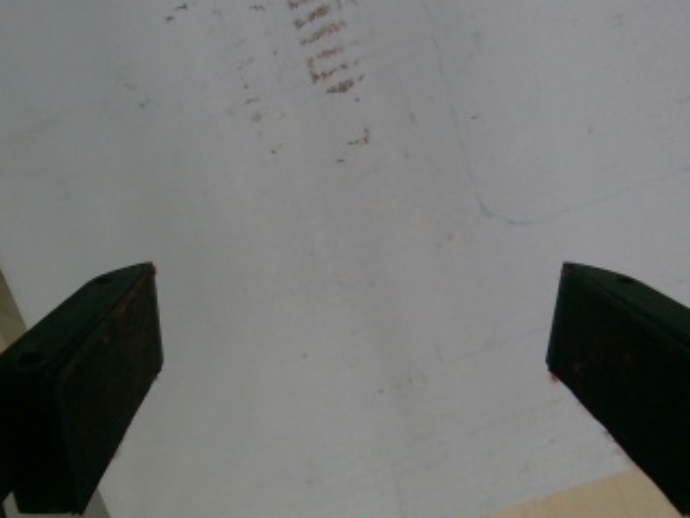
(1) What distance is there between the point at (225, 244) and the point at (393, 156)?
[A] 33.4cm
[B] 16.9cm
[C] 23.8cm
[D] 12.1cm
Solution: [D]
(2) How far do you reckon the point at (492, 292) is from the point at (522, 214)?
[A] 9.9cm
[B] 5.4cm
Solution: [B]
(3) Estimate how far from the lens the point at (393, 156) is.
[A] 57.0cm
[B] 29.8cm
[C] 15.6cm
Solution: [B]
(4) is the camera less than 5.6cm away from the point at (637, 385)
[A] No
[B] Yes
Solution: [A]
